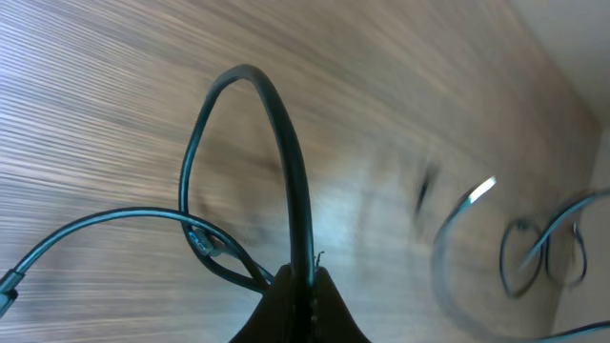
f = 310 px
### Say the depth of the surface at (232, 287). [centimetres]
Roughly 26.3 centimetres

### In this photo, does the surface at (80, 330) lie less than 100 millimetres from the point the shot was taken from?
No

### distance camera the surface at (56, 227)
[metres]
Roughly 0.192 metres

